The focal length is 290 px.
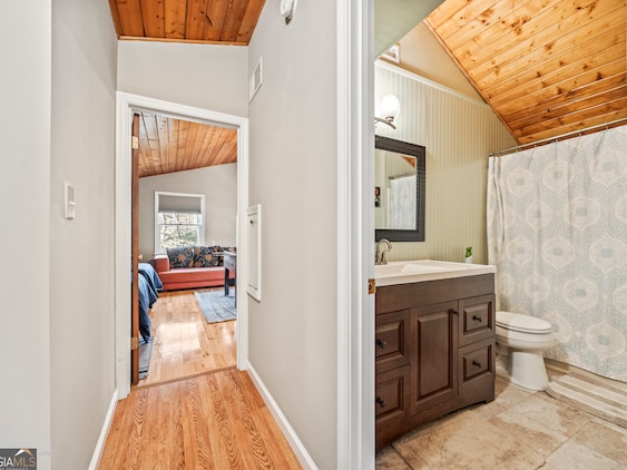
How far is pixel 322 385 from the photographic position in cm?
122

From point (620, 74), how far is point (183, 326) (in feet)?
15.4

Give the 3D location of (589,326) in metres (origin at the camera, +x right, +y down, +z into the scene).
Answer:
(2.16, 0.72, 2.21)

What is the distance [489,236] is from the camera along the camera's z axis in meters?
2.79

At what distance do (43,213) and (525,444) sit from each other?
7.46 ft

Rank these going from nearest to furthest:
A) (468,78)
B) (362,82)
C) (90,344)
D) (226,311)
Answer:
(362,82), (90,344), (468,78), (226,311)

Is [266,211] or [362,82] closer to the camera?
[362,82]

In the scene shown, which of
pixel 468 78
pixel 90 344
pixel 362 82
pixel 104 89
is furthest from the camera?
pixel 468 78

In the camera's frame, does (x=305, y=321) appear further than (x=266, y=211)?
No

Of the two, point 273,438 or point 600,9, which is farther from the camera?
point 600,9

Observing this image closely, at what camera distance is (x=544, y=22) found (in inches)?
88.8

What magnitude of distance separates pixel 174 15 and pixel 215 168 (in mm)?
5351

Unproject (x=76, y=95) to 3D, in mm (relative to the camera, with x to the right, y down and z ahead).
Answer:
(-885, -523, 1116)

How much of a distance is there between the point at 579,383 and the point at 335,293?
2265 millimetres

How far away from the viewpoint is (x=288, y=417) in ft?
5.04

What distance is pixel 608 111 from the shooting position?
7.82ft

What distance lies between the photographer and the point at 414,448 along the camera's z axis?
4.84 ft

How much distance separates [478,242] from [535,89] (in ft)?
4.86

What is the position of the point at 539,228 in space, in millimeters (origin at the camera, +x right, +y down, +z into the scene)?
(1994, -53, 2505)

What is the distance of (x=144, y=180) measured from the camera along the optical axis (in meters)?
6.29

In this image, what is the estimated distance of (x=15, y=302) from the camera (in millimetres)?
762

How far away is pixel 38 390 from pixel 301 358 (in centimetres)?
93

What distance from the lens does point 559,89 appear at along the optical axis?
8.24ft
